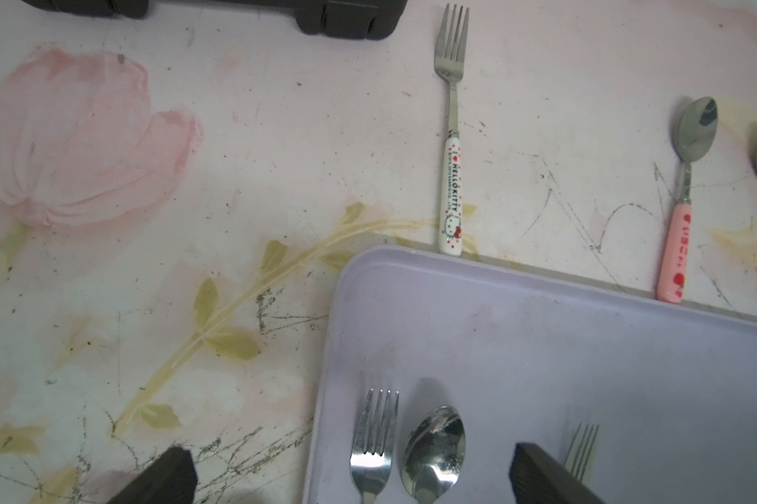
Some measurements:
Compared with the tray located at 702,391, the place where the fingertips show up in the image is lower.
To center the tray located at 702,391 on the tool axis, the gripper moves 10.0 in right and 3.6 in down.
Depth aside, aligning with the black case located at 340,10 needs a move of 0.3 in left and 5.2 in up.
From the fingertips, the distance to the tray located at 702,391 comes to 11.6 in.
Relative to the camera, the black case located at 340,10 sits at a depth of 8.4 in.
